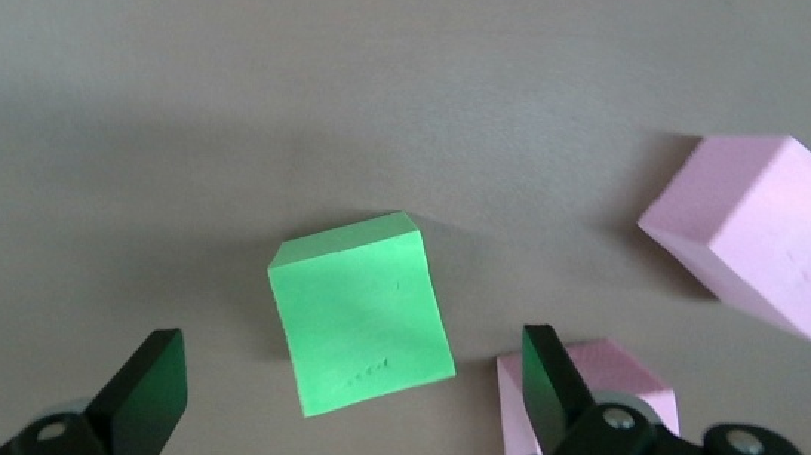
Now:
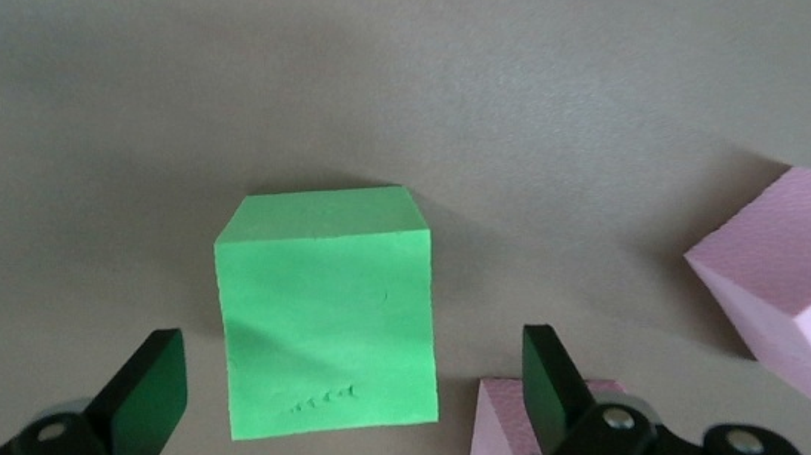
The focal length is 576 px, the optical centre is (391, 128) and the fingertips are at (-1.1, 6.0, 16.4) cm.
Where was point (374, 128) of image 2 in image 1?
[371, 171]
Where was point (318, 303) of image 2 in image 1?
[349, 300]
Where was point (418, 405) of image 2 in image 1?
[438, 365]
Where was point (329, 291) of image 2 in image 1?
[355, 289]
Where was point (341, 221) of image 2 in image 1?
[356, 239]
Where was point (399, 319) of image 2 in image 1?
[411, 301]
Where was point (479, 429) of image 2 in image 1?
[503, 395]
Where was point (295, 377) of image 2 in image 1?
[343, 359]
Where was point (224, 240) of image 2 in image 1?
[274, 266]
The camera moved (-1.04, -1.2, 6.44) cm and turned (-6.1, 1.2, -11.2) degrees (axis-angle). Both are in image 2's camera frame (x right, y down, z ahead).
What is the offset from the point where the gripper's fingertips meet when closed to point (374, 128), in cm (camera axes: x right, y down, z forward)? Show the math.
Same point in image 1: (371, 171)
Lens distortion: small
Corrected for the turn = (371, 171) rotated by (6.1, -1.2, 11.2) degrees = (357, 104)
Parallax in y = 104 - 128 = -24 px
Pixels from centre = 104 - 128 = -24 px
Depth = (focal length × move down - pixels from centre × move ahead) / parallax = (576 × (-1.2) - (-24) × 6.44) / (-24) = (-691.2 - (-154.56)) / (-24) = -536.64 / (-24) = 22.4 cm
Right of the camera = (x - centre x) × depth / focal length = (374 - 391) × 22.4 / 576 = -0.7 cm
Down from the camera = (y - centre y) × depth / focal length = (128 - 128) × 22.4 / 576 = 0.0 cm
Offset = (right, down, depth) - fingertips = (-0.7, 0.0, 22.4) - (-1.1, 6.0, 16.4) = (0.4, -6.0, 6.0) cm
Is that point where the fingertips would close? no
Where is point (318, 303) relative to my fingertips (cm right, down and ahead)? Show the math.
Same point in image 1: (349, 300)
Lens distortion: small
Corrected for the turn = (349, 300) rotated by (6.1, -1.2, 11.2) degrees = (312, 223)
Parallax in y = 223 - 303 = -80 px
Pixels from centre = 223 - 128 = 95 px
Depth = (focal length × move down - pixels from centre × move ahead) / parallax = (576 × (-1.2) - 95 × 6.44) / (-80) = (-691.2 - 611.8) / (-80) = -1303 / (-80) = 16.3 cm
Right of the camera = (x - centre x) × depth / focal length = (318 - 391) × 16.3 / 576 = -2.1 cm
Down from the camera = (y - centre y) × depth / focal length = (303 - 128) × 16.3 / 576 = 5.0 cm
Offset = (right, down, depth) - fingertips = (-2.1, 5.0, 16.3) - (-1.1, 6.0, 16.4) = (-1.0, -1.0, -0.1) cm
Is that point where the fingertips would close? maybe
